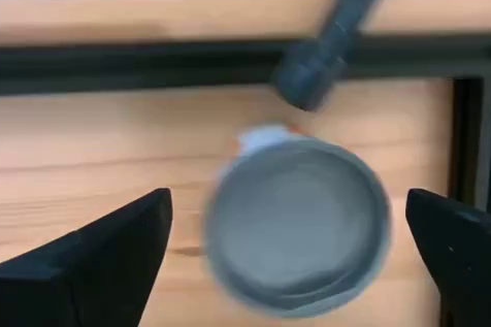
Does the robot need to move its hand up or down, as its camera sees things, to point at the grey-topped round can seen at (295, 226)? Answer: Judging by the wrist camera, the tool tip reaches alignment with the grey-topped round can seen at (295, 226) by moving down.
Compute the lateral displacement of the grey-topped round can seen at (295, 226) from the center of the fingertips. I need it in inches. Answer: I need to move sideways to line up with the grey-topped round can seen at (295, 226), and the move is 0.1 inches right.
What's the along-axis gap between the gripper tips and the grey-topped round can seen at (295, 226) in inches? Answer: Depth-wise, along the approach, the grey-topped round can seen at (295, 226) lies in front of the fingers by 0.5 inches.
